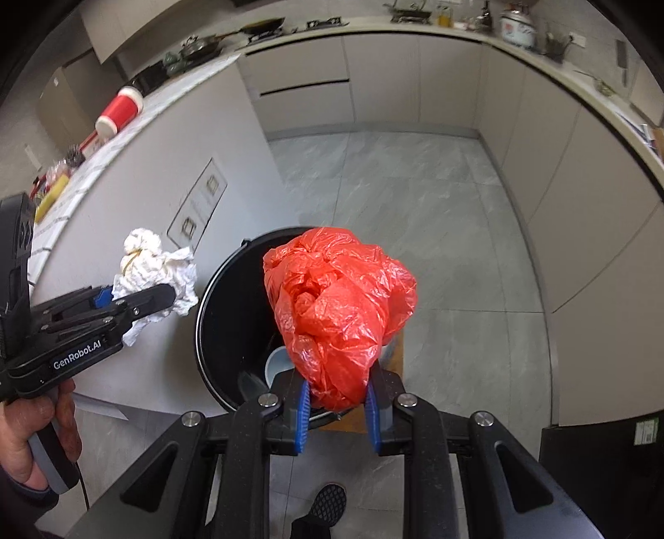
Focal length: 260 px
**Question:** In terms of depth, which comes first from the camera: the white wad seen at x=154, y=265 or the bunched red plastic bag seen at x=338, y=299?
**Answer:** The bunched red plastic bag sits closer.

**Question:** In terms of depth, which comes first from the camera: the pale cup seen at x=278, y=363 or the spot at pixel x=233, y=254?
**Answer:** The spot at pixel x=233, y=254 sits closer.

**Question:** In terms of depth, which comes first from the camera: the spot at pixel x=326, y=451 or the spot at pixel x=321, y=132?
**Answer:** The spot at pixel x=326, y=451 sits closer.

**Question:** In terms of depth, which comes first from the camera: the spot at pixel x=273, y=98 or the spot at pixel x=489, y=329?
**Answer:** The spot at pixel x=489, y=329 sits closer.

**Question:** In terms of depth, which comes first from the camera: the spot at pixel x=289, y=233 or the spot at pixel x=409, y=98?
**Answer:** The spot at pixel x=289, y=233 sits closer.

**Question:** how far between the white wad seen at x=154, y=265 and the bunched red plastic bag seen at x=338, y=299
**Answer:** It comes to 0.144 m.

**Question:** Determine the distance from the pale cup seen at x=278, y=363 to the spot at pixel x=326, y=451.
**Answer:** About 0.579 m, straight-line.

